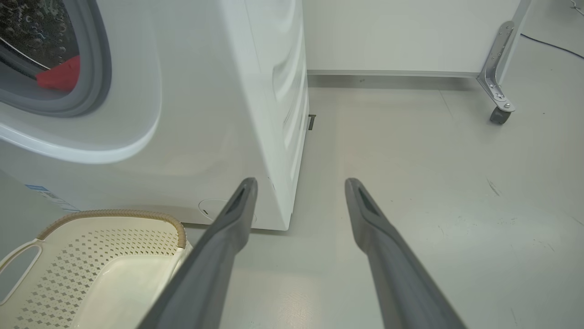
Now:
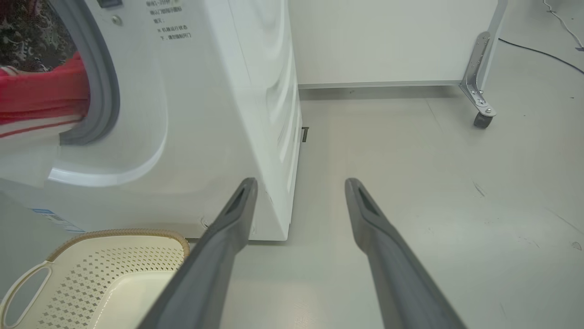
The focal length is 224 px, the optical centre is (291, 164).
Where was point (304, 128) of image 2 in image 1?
[310, 115]
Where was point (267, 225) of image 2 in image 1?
[268, 213]
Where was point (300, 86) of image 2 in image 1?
[309, 71]
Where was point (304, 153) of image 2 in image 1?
[309, 141]
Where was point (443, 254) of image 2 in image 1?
[452, 253]
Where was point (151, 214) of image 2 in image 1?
[147, 195]
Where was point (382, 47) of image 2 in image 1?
[398, 32]
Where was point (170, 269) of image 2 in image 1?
[166, 254]
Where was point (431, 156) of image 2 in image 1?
[443, 151]
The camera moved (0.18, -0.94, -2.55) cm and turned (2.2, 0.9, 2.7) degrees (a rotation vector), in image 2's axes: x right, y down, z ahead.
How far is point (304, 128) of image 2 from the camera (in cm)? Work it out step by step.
In image 1: (310, 115)
Lens distortion: small
Corrected for the turn = (310, 115) rotated by (-2.2, -0.9, -2.7) degrees = (304, 123)
Parallax in y = 123 - 128 = -5 px, too small to triangulate
Depth by eye ≈ 74.2 cm
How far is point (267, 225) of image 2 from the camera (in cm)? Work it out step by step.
In image 1: (268, 213)
Lens distortion: small
Corrected for the turn = (268, 213) rotated by (-2.2, -0.9, -2.7) degrees = (267, 223)
Parallax in y = 223 - 225 = -2 px, too small to triangulate
Depth by eye ≈ 40.7 cm
